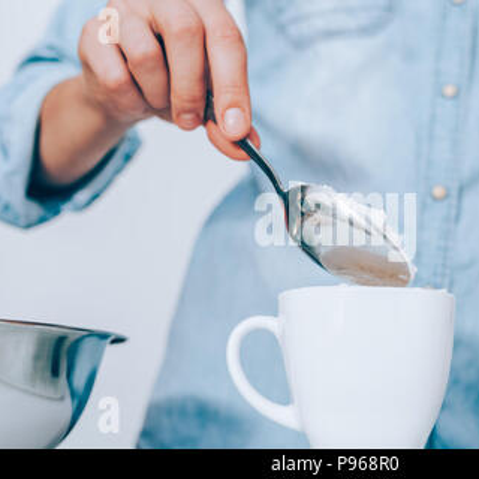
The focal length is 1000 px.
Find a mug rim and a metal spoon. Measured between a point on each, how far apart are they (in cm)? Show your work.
Mug rim: pixel (365, 288), depth ≈ 43.3 cm
Metal spoon: pixel (324, 229), depth ≈ 52.3 cm
Gap across the image ≈ 3.2 cm
Depth gap = 52.3 − 43.3 = 9.0 cm
Distance = √(gap across the image² + depth gap²) = √(3.2² + 9.0²) = 9.6 cm
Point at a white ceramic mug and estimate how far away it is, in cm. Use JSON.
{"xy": [357, 364], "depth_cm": 43.6}
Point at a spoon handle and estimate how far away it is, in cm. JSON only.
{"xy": [250, 151], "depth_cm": 51.6}
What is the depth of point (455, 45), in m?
0.74
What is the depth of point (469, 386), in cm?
70.1
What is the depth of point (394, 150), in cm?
73.6
